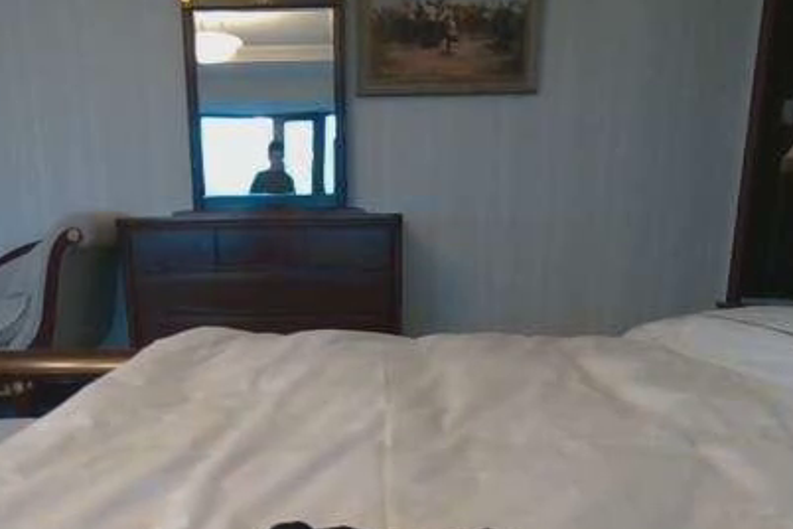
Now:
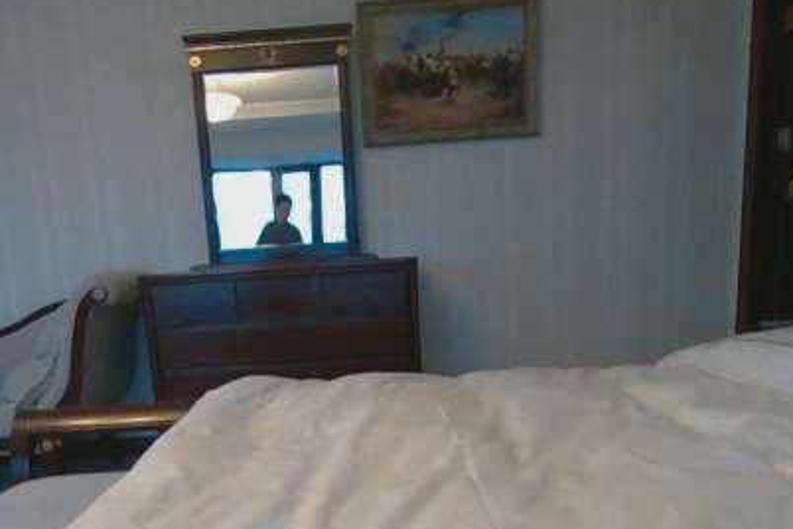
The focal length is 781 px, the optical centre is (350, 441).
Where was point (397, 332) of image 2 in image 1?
[379, 290]
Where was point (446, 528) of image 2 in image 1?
[337, 493]
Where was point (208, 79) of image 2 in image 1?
[200, 17]
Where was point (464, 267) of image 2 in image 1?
[453, 227]
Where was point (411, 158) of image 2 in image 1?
[404, 111]
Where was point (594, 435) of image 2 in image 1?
[527, 405]
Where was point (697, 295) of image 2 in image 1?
[689, 268]
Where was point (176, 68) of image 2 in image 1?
[166, 3]
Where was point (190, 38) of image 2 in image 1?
out of view
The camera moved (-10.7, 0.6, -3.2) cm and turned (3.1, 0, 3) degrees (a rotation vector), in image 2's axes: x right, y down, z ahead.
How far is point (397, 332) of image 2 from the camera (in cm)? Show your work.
Same point in image 1: (379, 290)
Lens distortion: small
Corrected for the turn = (379, 290) rotated by (-3.1, 0, -3) degrees = (372, 332)
Parallax in x = 372 - 397 = -25 px
Pixels from centre = 372 - 350 = 22 px
Depth = (focal length * move right - pixels from centre * move ahead) / parallax = (781 * (-10.7) - 22 * (-3.2)) / (-25) = (-8356.7 - (-70.4)) / (-25) = -8286.3 / (-25) = 331.5 cm
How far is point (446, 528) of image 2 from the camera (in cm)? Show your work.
Same point in image 1: (337, 493)
Lens distortion: small
Corrected for the turn = (337, 493) rotated by (-3.1, 0, -3) degrees = (341, 536)
Parallax in x = 341 - 446 = -105 px
Pixels from centre = 341 - 350 = -9 px
Depth = (focal length * move right - pixels from centre * move ahead) / parallax = (781 * (-10.7) - (-9) * (-3.2)) / (-105) = (-8356.7 - 28.8) / (-105) = -8385.5 / (-105) = 79.9 cm
